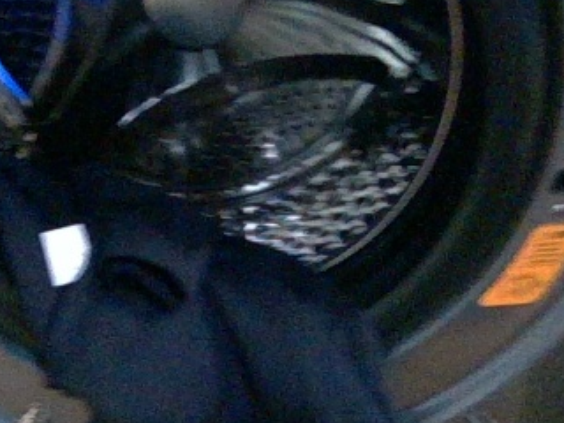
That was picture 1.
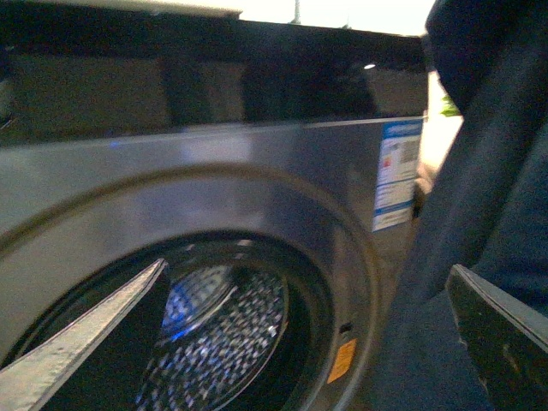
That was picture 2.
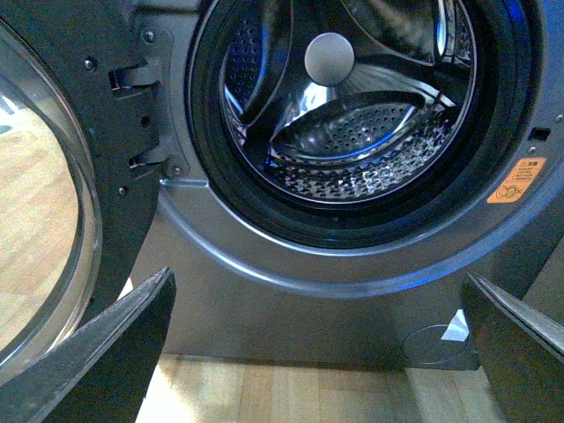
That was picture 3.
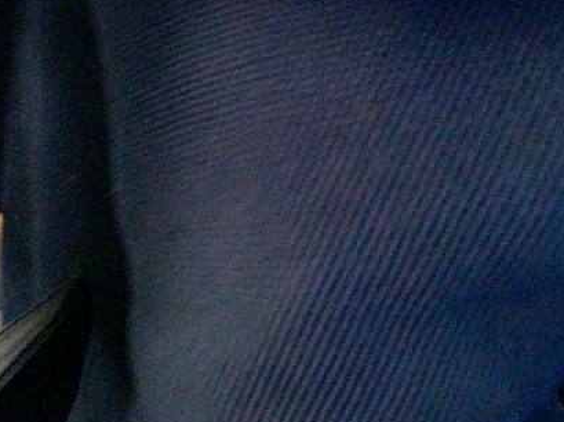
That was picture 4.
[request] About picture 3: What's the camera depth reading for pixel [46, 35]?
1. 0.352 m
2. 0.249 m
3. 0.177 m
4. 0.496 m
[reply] 2
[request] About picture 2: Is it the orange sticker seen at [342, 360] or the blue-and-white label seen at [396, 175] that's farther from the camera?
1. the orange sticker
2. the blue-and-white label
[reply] 1
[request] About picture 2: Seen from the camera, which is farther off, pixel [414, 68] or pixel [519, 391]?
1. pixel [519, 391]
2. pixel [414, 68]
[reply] 2
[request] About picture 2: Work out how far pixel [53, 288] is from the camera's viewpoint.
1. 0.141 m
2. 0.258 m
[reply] 2
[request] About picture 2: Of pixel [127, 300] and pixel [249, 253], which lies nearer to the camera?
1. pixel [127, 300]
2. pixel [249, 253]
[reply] 1
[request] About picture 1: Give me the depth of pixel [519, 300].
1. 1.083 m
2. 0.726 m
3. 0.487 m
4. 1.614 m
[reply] 3
